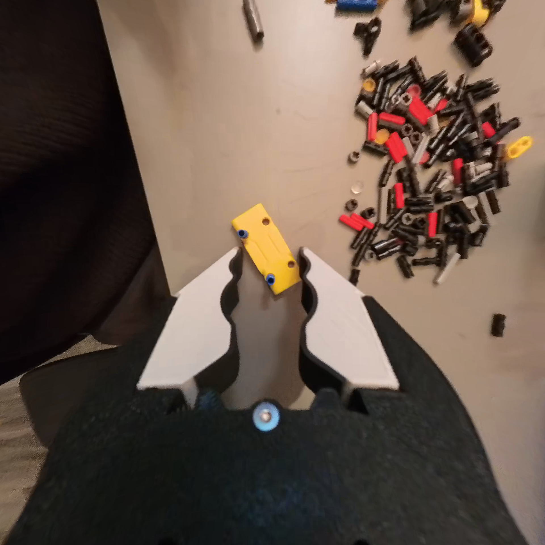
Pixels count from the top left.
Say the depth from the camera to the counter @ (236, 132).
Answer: 0.147 meters
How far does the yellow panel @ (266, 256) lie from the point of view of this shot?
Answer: 0.150 meters
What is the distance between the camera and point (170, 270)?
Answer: 0.156 meters
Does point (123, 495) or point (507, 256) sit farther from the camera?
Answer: point (507, 256)
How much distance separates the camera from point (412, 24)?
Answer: 0.138 meters
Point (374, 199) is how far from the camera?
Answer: 0.152 meters
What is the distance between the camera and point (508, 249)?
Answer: 0.156 meters
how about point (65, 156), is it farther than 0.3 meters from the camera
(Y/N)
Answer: N
